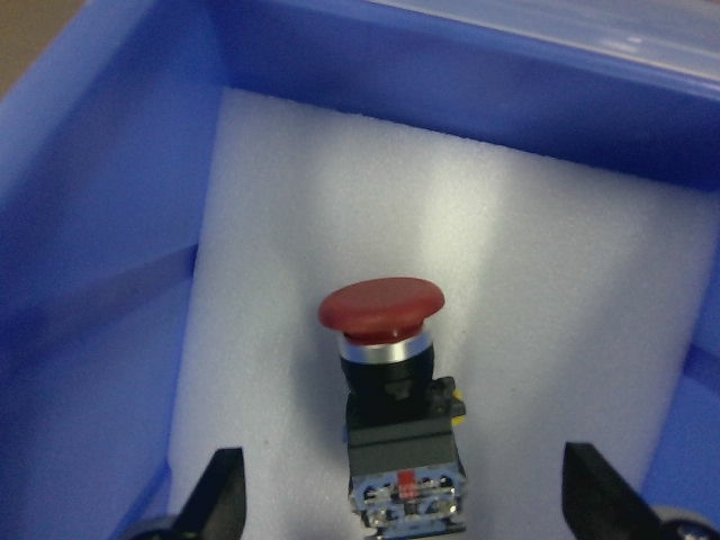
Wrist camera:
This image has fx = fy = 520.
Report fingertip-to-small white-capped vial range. not in this picture
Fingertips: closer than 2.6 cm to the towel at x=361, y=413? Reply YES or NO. not in view
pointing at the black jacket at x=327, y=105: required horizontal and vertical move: no black jacket visible
